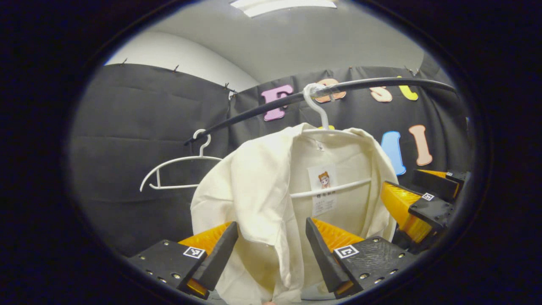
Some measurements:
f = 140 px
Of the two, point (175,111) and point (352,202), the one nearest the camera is point (352,202).
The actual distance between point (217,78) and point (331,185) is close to 192.9 centimeters.
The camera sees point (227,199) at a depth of 13.9 centimeters.
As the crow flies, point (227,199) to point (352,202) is 21.1 centimeters.
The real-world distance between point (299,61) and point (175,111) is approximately 234.9 centimeters.
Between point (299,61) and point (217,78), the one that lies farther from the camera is point (299,61).
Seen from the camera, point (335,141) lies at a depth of 20.7 centimeters.
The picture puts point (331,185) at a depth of 19.7 centimeters.
